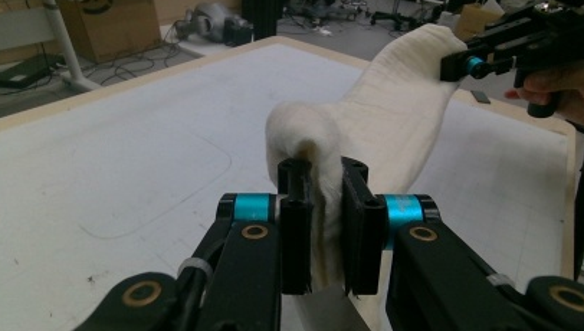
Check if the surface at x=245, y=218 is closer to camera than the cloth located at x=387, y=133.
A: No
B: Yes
B

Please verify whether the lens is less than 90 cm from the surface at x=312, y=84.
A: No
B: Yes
B

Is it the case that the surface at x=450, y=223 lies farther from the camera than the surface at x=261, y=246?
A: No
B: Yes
B

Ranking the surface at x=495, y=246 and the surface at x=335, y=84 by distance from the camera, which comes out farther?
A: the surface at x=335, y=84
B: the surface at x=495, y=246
A

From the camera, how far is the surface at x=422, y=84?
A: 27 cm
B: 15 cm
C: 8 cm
A

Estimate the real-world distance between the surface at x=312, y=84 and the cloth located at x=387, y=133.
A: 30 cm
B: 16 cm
A

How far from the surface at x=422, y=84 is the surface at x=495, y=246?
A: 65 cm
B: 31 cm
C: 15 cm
C

